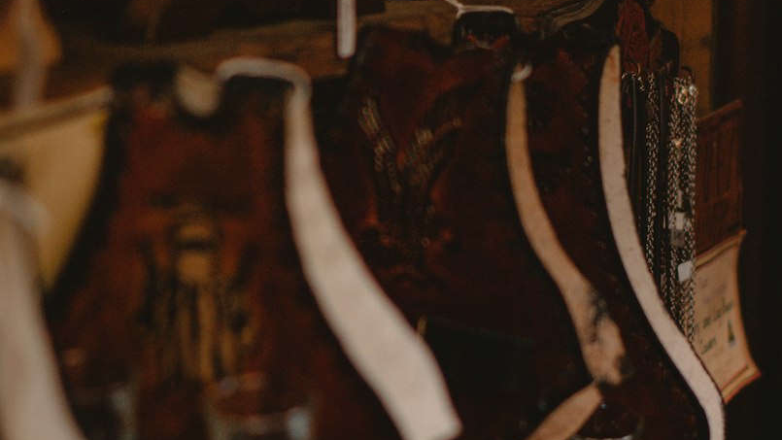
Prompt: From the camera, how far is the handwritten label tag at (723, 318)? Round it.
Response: That's 103 centimetres.

